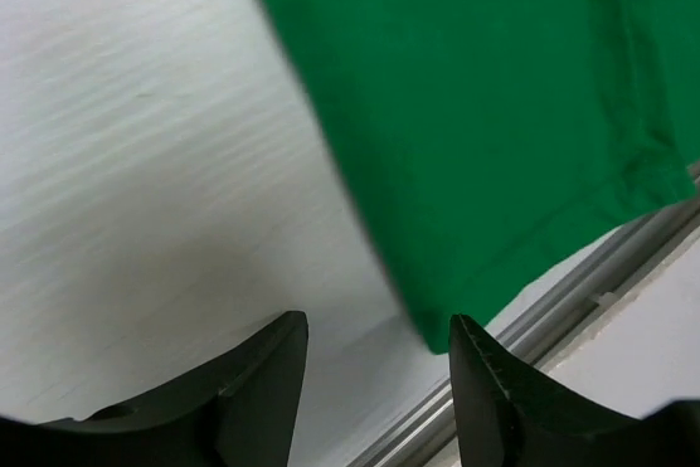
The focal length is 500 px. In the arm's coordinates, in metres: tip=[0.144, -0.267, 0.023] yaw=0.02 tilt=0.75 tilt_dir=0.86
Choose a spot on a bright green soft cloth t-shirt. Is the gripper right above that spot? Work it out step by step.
Bright green soft cloth t-shirt: pixel (510, 107)
Where the gripper would land: (354, 307)
Error right in the picture ≈ 0.059 m
Error up in the picture ≈ 0.061 m
Picture right, in the arm's axes = (cos(yaw), sin(yaw)) = (cos(0.02), sin(0.02)) = (1.000, 0.020)
Picture up, in the arm's axes = (-sin(yaw), cos(yaw)) = (-0.020, 1.000)
Move = error right × picture right + error up × picture up = 0.059 × (1.000, 0.020) + 0.061 × (-0.020, 1.000) = (0.058, 0.062) m
Goal = tip + move = (0.144, -0.267) + (0.058, 0.062) = (0.202, -0.205) m
Length of the move = √(0.058² + 0.062²) = 0.085 m
Lined up (within 0.02 m)? 0.085 ≥ 0.02, so no
